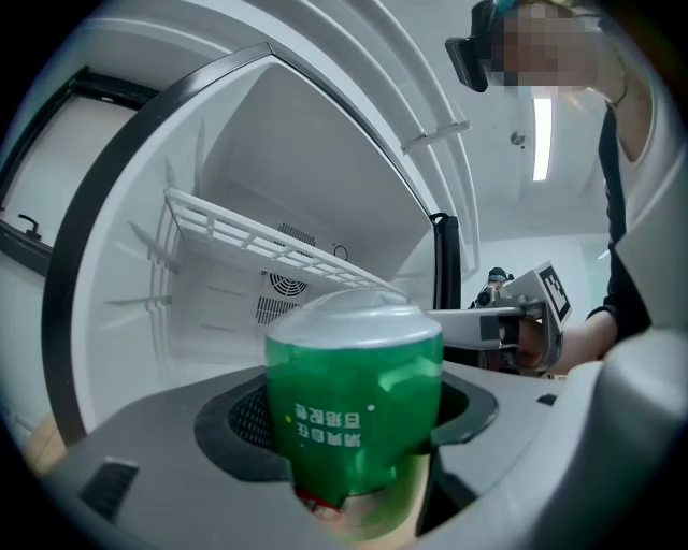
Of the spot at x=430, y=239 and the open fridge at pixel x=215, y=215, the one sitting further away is the spot at x=430, y=239.
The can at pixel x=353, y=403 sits 5.4 centimeters from the camera.
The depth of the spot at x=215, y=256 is 21.0 centimeters.
